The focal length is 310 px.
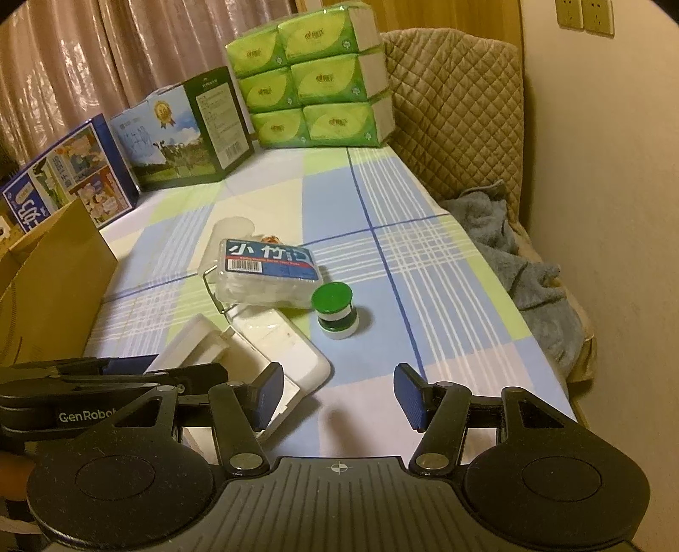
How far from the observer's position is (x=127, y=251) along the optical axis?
43.4 cm

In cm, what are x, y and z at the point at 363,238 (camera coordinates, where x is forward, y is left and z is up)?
(32.9, -2.7, 5.7)

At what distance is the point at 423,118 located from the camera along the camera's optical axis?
1.989 feet

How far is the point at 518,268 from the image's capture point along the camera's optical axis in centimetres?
56.4

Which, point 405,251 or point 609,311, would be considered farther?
point 609,311

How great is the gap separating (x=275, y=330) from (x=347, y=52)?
0.42 m

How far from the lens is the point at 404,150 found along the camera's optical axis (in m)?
0.65

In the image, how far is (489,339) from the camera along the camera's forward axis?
8.48 inches

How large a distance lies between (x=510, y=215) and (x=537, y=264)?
23.3 centimetres

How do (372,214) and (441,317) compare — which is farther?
(372,214)

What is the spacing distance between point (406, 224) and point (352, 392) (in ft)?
0.65

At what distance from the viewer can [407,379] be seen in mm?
114

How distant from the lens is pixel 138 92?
3.393 ft

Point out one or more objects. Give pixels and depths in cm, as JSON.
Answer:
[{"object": "small green-lidded jar", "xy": [335, 310], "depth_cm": 22.5}, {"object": "checked cloth", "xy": [425, 297], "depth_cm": 25.7}]

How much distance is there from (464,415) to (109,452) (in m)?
0.09

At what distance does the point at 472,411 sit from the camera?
8.5cm

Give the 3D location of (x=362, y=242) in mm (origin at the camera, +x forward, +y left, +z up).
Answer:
(326, -26, 53)
